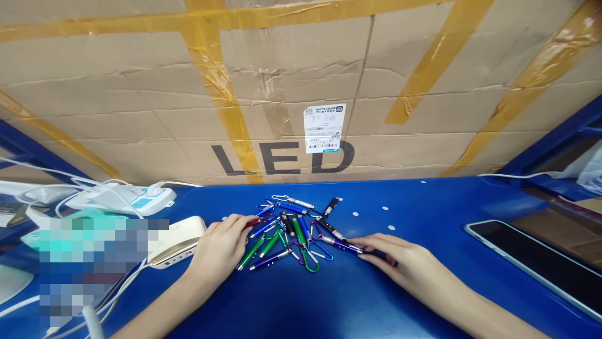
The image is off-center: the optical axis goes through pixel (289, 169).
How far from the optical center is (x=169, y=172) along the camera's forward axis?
406 millimetres

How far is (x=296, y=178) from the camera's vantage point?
1.361 feet

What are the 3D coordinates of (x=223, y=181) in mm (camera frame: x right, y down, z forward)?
(-192, 45, 432)

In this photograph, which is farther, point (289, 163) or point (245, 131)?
point (289, 163)

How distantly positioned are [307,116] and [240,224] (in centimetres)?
27.4

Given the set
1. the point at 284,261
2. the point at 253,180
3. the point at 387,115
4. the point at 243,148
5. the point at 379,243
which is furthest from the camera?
the point at 253,180

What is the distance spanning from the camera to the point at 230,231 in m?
0.216

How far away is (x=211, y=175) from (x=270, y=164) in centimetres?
17.5

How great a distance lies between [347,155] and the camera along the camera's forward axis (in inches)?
13.92

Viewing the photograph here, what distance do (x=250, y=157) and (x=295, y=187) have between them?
0.567 ft

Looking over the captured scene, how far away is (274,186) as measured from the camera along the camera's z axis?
44.1cm

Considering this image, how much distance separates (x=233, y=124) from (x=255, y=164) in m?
0.135

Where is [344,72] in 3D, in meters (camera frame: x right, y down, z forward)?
(0.083, -0.196, 0.224)

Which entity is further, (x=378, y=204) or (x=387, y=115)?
(x=378, y=204)

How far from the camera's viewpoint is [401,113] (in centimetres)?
27.2

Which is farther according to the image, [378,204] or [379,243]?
[378,204]

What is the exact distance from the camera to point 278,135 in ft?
1.038

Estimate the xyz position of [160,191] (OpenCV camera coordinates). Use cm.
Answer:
(-32.6, 7.3, 37.5)

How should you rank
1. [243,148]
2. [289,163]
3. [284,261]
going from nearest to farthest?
1. [284,261]
2. [243,148]
3. [289,163]

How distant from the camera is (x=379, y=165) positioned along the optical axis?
379 millimetres

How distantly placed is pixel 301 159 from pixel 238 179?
0.200 metres

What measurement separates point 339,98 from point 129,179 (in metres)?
0.602

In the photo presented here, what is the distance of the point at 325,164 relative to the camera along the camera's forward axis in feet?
1.234
